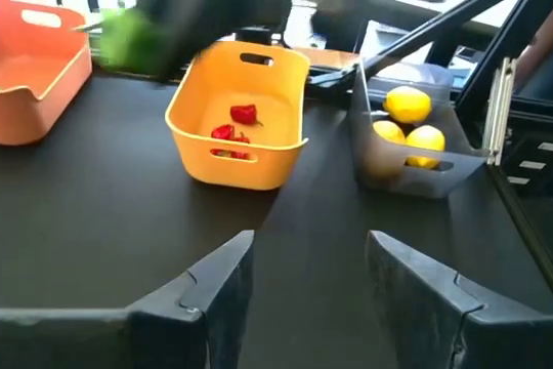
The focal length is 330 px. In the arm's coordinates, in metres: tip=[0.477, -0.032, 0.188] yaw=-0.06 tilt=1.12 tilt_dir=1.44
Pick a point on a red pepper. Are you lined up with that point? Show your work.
Red pepper: at (243, 112)
Where the gripper would land if lowered vertically: below the picture
Gap right in the picture ≈ -0.042 m
Gap up in the picture ≈ 0.310 m
Picture right, in the arm's axes = (cos(yaw), sin(yaw)) = (cos(-0.06), sin(-0.06)) = (0.998, -0.060)
Picture up, in the arm's axes = (-sin(yaw), cos(yaw)) = (0.060, 0.998)
Move = gap right × picture right + gap up × picture up = -0.042 × (0.998, -0.060) + 0.310 × (0.060, 0.998) = (-0.023, 0.312) m
Goal = tip + move = (0.477, -0.032) + (-0.023, 0.312) = (0.454, 0.280) m
Length of the move = √((-0.023)² + 0.312²) = 0.313 m
Lined up (within 0.02 m)? 0.313 ≥ 0.02, so no
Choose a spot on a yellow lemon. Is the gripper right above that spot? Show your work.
Yellow lemon: at (407, 104)
Where the gripper would land if lowered vertically: below the picture
Gap right in the picture ≈ 0.183 m
Gap up in the picture ≈ 0.342 m
Picture right, in the arm's axes = (cos(yaw), sin(yaw)) = (cos(-0.06), sin(-0.06)) = (0.998, -0.060)
Picture up, in the arm's axes = (-sin(yaw), cos(yaw)) = (0.060, 0.998)
Move = gap right × picture right + gap up × picture up = 0.183 × (0.998, -0.060) + 0.342 × (0.060, 0.998) = (0.203, 0.330) m
Goal = tip + move = (0.477, -0.032) + (0.203, 0.330) = (0.680, 0.298) m
Length of the move = √(0.203² + 0.330²) = 0.387 m
Lined up (within 0.02 m)? 0.387 ≥ 0.02, so no
